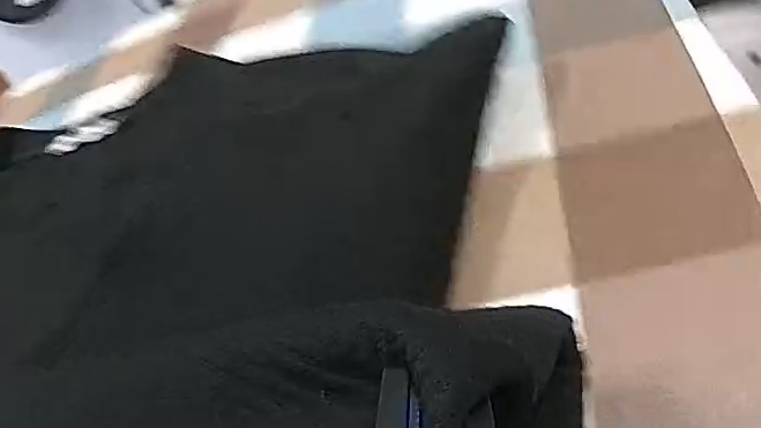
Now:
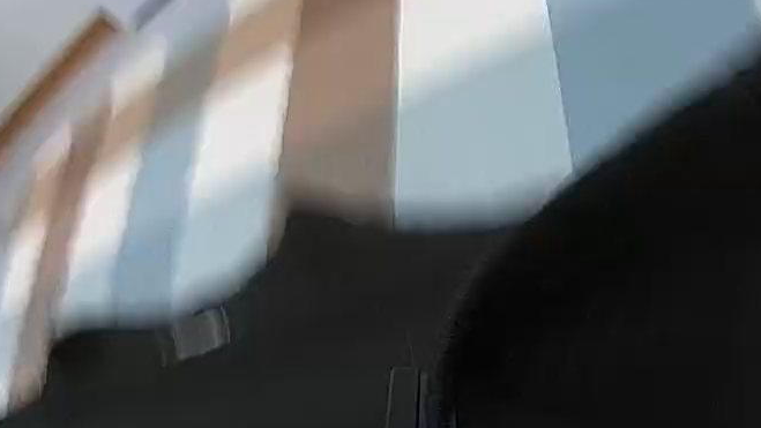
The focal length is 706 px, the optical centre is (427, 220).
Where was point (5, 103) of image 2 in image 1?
out of view
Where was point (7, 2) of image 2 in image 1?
out of view
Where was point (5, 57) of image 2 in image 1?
out of view
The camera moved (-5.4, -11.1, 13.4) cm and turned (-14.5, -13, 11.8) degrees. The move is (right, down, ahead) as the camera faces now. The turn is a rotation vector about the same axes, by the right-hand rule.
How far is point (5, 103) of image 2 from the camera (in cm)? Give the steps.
In image 1: out of view, so can't triangulate
Depth: about 256.4 cm
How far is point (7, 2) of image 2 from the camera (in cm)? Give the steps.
In image 1: out of view, so can't triangulate
Depth: about 214.0 cm
